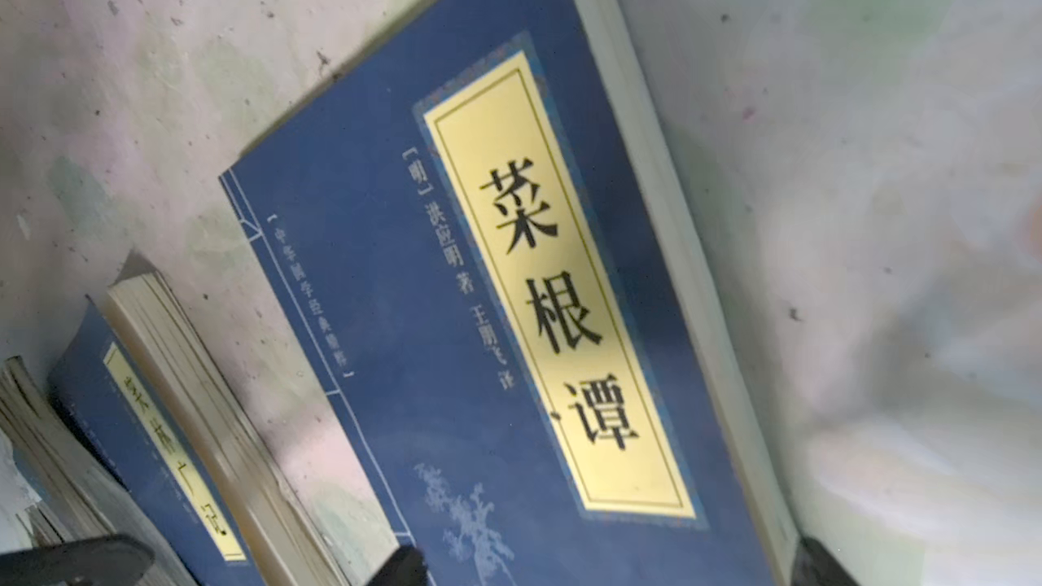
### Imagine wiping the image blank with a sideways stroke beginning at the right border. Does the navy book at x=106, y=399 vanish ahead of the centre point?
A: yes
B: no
B: no

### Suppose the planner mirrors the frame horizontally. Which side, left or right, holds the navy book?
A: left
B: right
B: right

